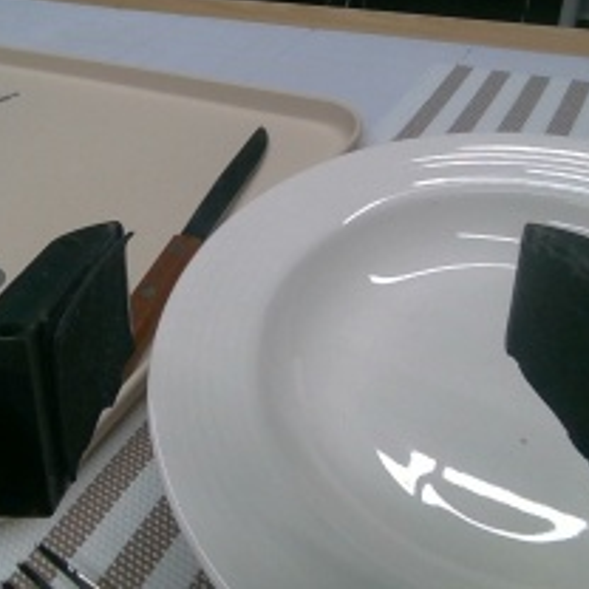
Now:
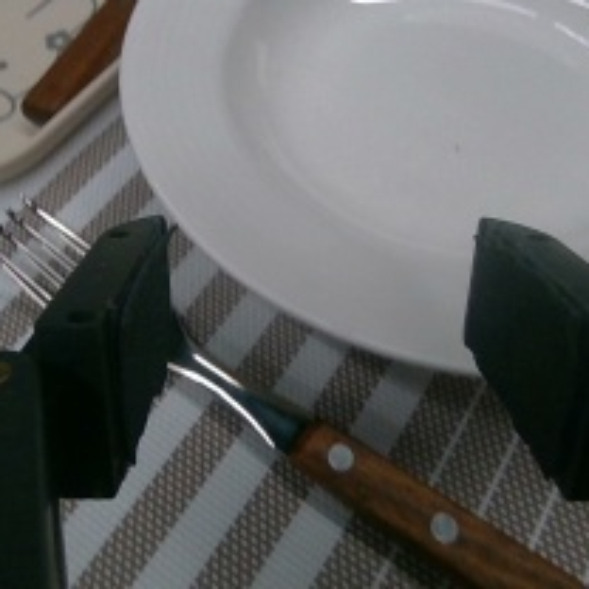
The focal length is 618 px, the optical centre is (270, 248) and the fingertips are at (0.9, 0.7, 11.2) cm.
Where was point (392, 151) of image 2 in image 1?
[451, 451]
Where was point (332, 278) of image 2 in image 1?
out of view
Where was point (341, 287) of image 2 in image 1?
out of view
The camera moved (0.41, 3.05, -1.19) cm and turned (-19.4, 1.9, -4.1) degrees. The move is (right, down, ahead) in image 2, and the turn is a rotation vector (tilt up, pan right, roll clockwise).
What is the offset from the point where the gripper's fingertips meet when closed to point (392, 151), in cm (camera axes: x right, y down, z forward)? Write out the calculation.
Same point in image 1: (451, 451)
Lens distortion: small
With the camera's turn undone = (451, 451) rotated by (19.4, -1.9, 4.1) degrees = (413, 245)
Shift in y = 245 - 151 = 94 px
Pixels from centre = 245 - 248 = -3 px
Depth = (focal length · move down - pixels from centre · move ahead) / shift = (618 · 3.05 - (-3) · (-1.19)) / 94 = (1884.9 - 3.57) / 94 = 1881.33 / 94 = 20.0 cm
Right of the camera = (x - centre x) · depth / focal length = (392 - 270) · 20.0 / 618 = 3.9 cm
Down from the camera = (y - centre y) · depth / focal length = (151 - 248) · 20.0 / 618 = -3.1 cm
From the fingertips = (right, down, depth) - fingertips = (3.9, -3.1, 20.0) - (0.9, 0.7, 11.2) = (3.0, -3.8, 8.8) cm
Between the fingers? no
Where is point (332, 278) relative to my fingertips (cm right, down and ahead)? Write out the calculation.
Same point in image 1: out of view, so can't triangulate
Depth ≈ 14.6 cm
Right of the camera = (x - centre x) · depth / focal length = (332 - 270) · 14.6 / 618 = 1.5 cm
Down from the camera = (y - centre y) · depth / focal length = (278 - 248) · 14.6 / 618 = 0.7 cm
From the fingertips = (right, down, depth) - fingertips = (1.5, 0.7, 14.6) - (0.9, 0.7, 11.2) = (0.6, 0.0, 3.4) cm
Between the fingers? no
